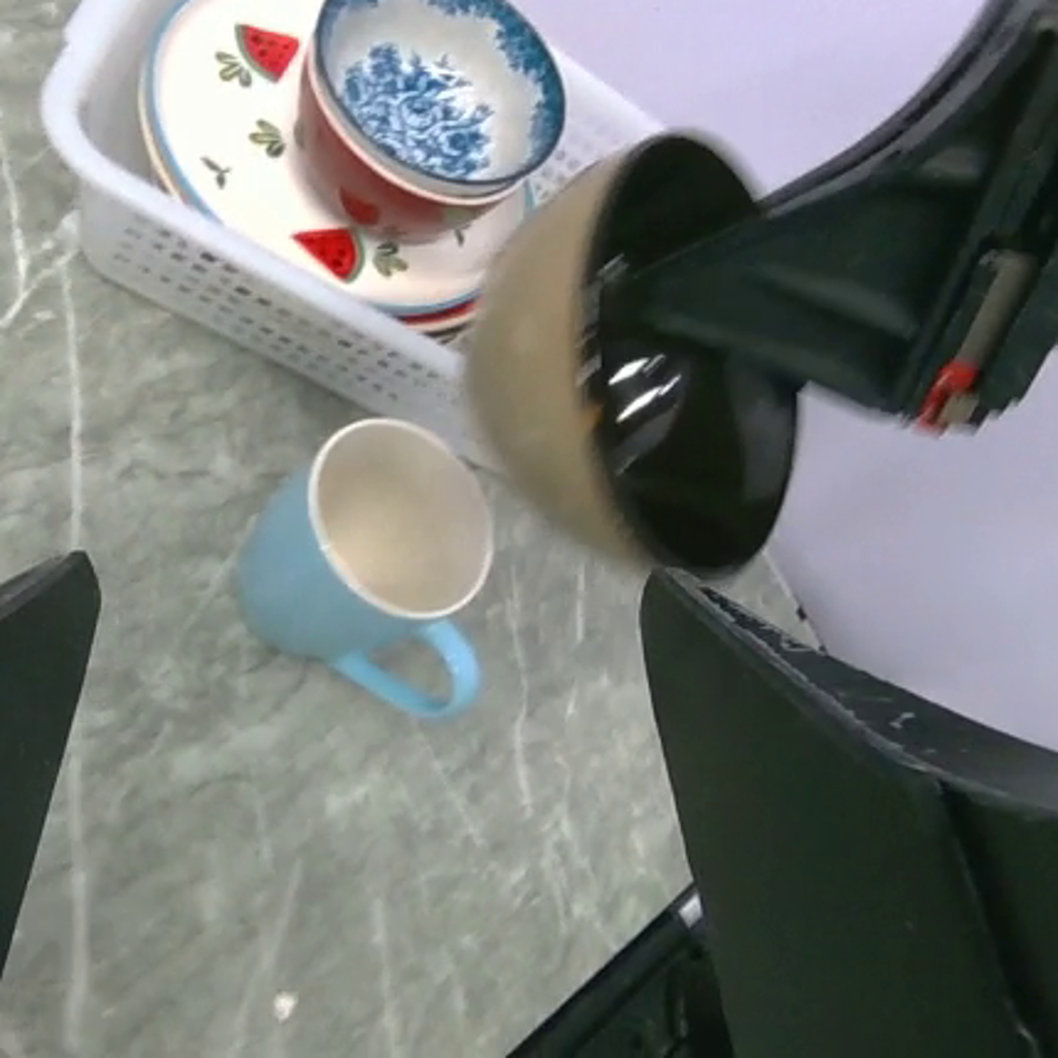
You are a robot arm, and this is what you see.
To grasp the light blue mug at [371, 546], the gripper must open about 87 mm.
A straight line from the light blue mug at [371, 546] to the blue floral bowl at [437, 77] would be 232 mm long.
